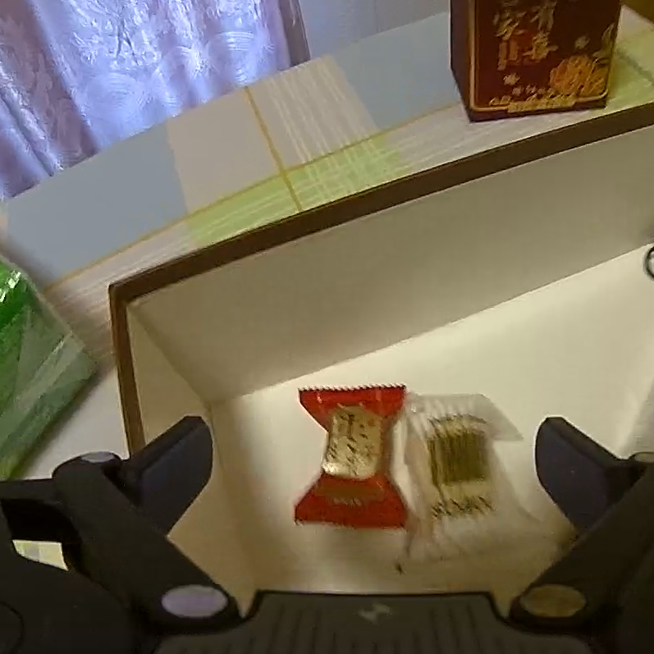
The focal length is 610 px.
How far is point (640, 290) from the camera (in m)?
0.326
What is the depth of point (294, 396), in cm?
31.2
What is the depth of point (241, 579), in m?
0.240
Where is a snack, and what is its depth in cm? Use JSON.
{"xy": [355, 491], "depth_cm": 26.0}
